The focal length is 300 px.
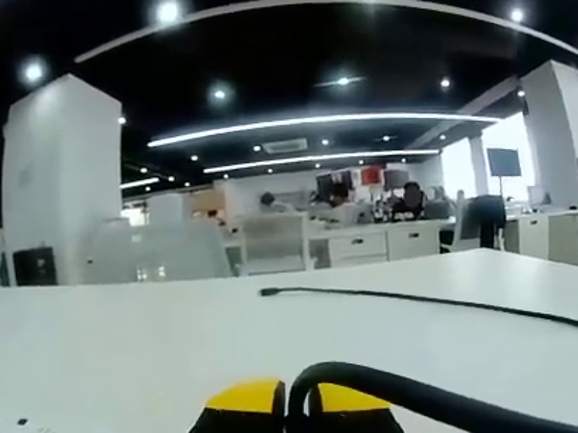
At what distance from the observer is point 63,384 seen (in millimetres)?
185

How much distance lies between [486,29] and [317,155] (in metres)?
3.377

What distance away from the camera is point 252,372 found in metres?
0.230

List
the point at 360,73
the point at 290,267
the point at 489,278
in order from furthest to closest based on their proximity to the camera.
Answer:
the point at 360,73 → the point at 290,267 → the point at 489,278

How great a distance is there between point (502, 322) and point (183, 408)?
12.10 inches

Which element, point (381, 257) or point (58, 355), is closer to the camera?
point (58, 355)

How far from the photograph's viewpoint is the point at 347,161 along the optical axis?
5.352 m

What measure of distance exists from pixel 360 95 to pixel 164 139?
10.892ft

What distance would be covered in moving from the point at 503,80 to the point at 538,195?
7.178 feet

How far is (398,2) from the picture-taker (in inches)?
77.00

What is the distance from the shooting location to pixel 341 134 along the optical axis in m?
4.996

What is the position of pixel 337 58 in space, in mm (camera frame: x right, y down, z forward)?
(592, -1978, 3360)

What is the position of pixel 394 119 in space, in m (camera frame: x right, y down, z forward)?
(1.781, -1.667, 4.738)

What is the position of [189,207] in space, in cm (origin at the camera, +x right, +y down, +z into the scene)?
(-77.3, -7.1, 225.6)

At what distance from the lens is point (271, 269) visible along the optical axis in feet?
6.429

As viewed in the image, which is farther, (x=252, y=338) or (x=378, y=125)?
(x=378, y=125)

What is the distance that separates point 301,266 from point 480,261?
1505 millimetres

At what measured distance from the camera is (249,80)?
374.8cm

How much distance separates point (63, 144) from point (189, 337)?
8.754ft

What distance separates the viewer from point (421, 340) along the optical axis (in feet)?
0.823

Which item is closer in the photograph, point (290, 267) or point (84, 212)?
point (290, 267)

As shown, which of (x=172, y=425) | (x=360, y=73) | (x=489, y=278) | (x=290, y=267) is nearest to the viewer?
(x=172, y=425)

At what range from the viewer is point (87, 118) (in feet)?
7.841
